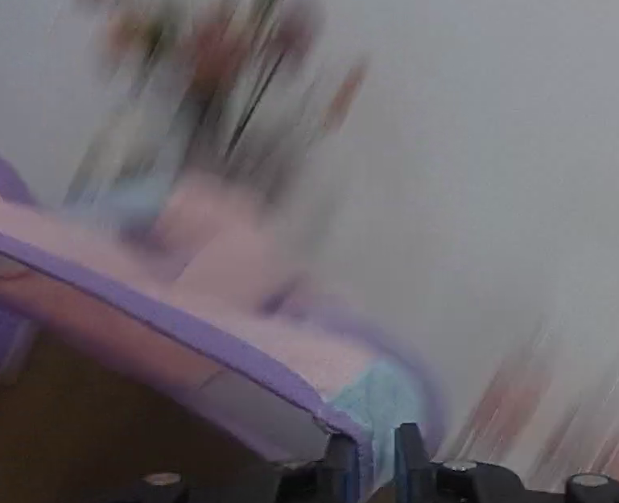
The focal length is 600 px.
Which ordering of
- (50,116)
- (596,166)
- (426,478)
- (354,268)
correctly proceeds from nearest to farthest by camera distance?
(426,478) < (596,166) < (354,268) < (50,116)

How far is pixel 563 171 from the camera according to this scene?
0.655 m

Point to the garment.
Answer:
(113, 270)

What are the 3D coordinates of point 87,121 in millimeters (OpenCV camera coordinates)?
(-414, -244, 1046)

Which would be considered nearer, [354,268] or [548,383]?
[548,383]

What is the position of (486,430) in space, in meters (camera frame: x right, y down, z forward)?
(0.214, 0.217, 0.687)

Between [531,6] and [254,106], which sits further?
[254,106]

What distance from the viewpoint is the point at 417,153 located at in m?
0.745

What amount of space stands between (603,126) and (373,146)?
293mm

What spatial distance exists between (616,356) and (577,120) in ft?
0.924

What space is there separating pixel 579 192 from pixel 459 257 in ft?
0.543

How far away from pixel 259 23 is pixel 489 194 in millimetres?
393

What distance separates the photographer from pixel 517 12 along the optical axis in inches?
26.94

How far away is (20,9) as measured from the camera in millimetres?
1212

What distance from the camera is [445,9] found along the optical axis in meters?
0.731

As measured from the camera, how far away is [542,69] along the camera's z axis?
0.669m

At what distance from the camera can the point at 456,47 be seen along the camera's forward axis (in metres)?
0.722

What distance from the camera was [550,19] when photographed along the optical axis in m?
0.664
